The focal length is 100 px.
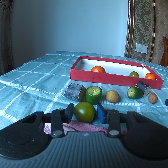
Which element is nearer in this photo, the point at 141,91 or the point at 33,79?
the point at 141,91

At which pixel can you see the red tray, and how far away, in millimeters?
(102, 78), 267 millimeters

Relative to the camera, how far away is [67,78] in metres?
0.295

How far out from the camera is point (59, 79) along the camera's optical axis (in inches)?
11.37

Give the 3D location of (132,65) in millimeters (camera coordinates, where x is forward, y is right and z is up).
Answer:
(416, 234, 87)

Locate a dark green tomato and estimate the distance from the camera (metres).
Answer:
(84, 112), 0.131 metres

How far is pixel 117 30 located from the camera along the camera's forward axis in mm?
839

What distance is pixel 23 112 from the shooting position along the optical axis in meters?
0.149

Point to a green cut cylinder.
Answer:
(93, 95)

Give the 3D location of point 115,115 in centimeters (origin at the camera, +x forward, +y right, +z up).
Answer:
(8.8, 3.1, -3.1)

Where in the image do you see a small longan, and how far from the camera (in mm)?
(152, 97), 189 mm

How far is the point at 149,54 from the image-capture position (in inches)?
35.77

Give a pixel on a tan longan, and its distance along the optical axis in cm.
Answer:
[112, 96], 18.9 cm

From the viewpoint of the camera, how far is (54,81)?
275 millimetres

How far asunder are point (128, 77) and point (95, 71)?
0.097m

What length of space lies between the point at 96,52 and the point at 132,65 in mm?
575

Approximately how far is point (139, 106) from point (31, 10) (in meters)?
1.136

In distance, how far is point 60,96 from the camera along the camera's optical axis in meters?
0.212

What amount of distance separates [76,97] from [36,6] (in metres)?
1.042

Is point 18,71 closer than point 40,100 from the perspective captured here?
No

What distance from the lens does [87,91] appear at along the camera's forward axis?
185 millimetres

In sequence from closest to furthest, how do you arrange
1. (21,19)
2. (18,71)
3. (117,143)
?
1. (117,143)
2. (18,71)
3. (21,19)
